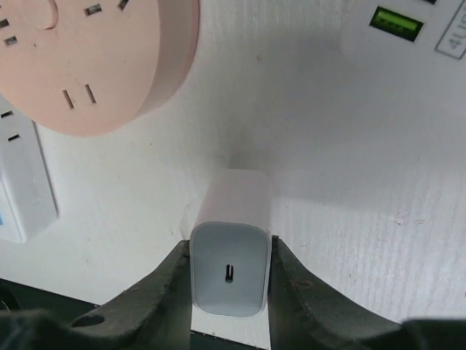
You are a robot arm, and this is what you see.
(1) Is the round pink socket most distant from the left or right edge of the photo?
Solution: Right.
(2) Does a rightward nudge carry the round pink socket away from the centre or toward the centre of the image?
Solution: Toward the centre.
